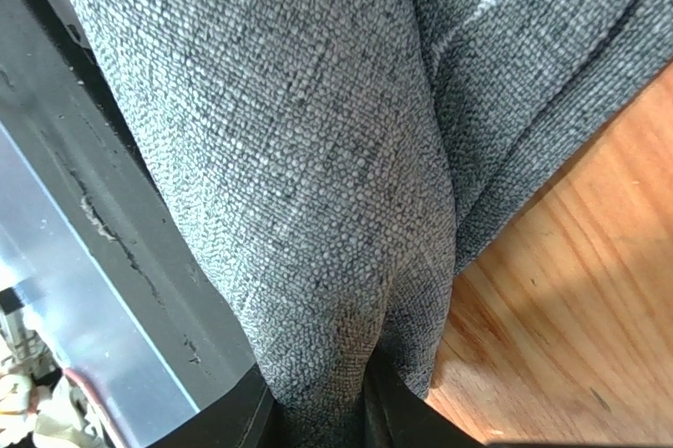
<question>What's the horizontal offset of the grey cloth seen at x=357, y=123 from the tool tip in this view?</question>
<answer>0.6 centimetres to the right or so.</answer>
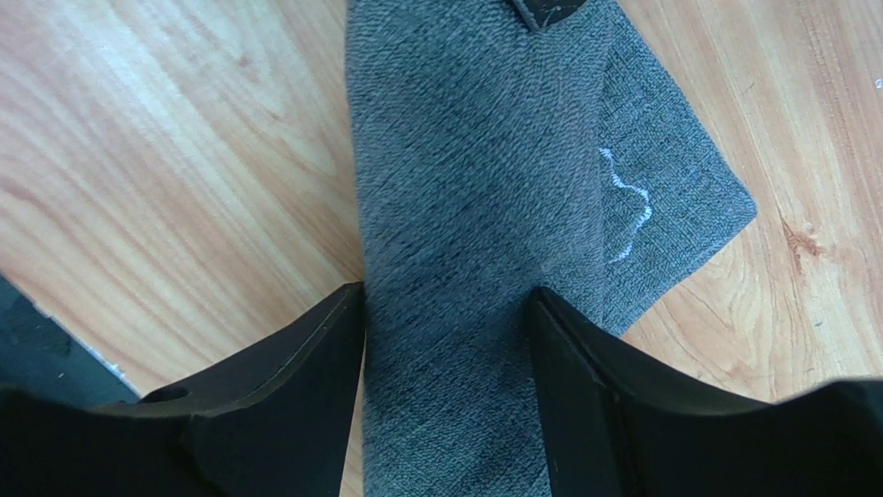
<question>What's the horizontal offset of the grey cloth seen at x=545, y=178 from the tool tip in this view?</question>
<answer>2.5 centimetres to the right or so.</answer>
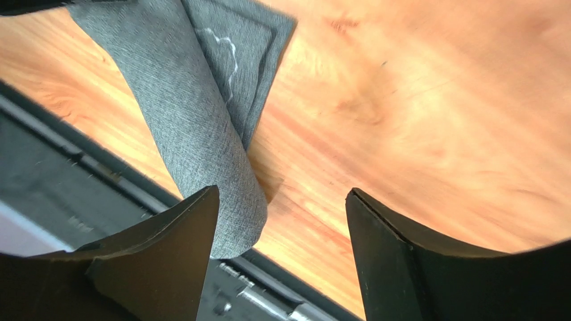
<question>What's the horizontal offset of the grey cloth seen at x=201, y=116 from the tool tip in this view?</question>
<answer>5.5 centimetres to the left or so.</answer>
